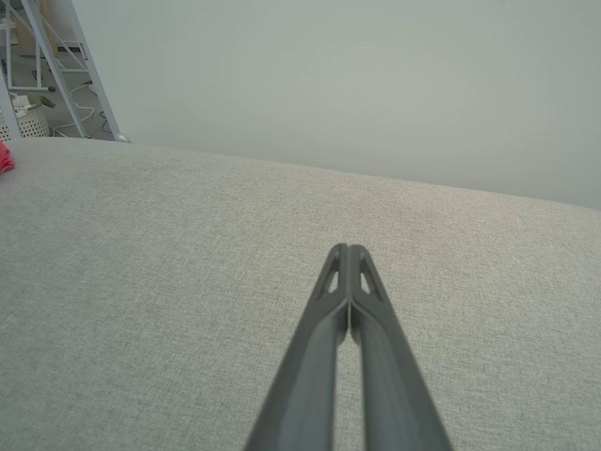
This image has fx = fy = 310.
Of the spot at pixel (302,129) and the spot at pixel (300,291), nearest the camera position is the spot at pixel (300,291).
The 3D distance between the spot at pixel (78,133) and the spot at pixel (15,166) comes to 123.3 cm.
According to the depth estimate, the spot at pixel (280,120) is 65.0 cm from the camera.
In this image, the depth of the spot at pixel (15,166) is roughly 45.3 cm.
